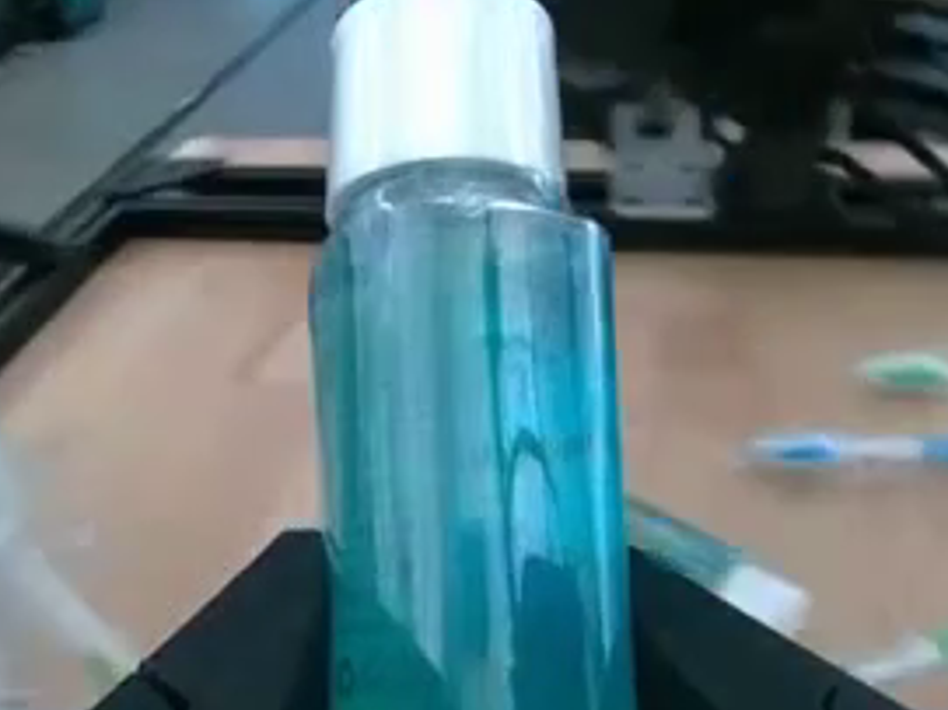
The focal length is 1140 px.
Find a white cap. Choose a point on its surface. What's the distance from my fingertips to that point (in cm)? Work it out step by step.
Where the fingertips would meet: pixel (449, 573), depth ≈ 11.0 cm
White cap: pixel (449, 85), depth ≈ 10.5 cm
Forward = object depth − fingertip depth = 10.5 − 11.0 = -0.5 cm
Right of the fingertips ≈ 0.0 cm
Down from the fingertips ≈ -4.6 cm
Straight-line distance = √(forward² + right² + down²) = √((-0.5)² + 0.0² + (-4.6)²) = 4.6 cm
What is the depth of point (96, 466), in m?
0.458
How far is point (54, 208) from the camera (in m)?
3.139
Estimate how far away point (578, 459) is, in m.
0.091
